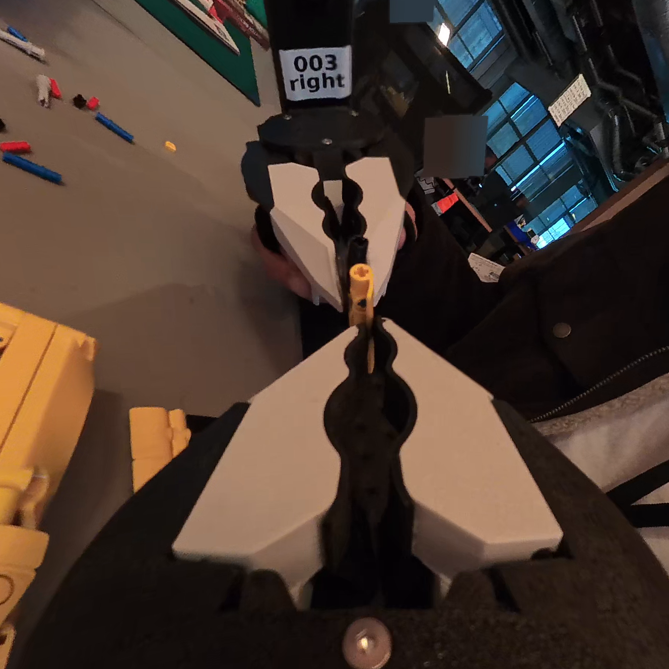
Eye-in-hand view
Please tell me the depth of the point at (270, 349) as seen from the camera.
28.0 cm

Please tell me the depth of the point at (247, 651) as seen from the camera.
4.8 cm

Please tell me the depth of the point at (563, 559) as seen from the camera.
5.7 cm

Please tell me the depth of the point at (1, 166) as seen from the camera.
23.0 cm

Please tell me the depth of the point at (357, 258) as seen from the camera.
15.9 cm

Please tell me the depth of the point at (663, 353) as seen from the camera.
25.4 cm

